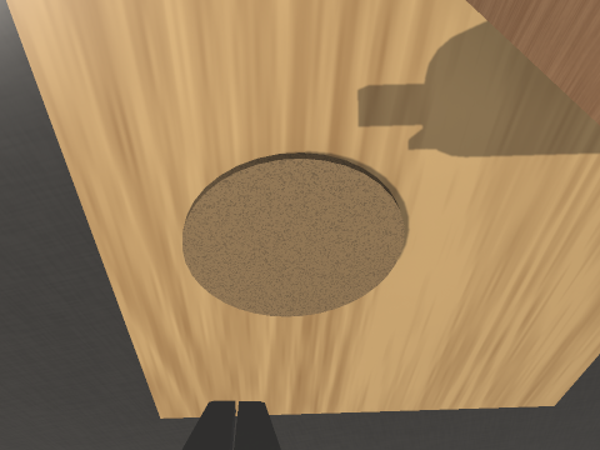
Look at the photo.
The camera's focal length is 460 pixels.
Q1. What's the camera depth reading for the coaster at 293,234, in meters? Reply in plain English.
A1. Roughly 0.197 m.

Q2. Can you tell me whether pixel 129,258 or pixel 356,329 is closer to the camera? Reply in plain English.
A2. That's pixel 129,258.

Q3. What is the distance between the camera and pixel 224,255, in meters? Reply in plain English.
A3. Close to 0.203 m.

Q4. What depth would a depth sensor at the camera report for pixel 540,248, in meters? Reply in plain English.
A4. The depth is 0.221 m.

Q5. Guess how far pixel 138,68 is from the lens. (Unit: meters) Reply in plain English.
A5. I'd say 0.147 m.

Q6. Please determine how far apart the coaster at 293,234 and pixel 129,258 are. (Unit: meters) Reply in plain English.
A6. Around 0.076 m, point to point.

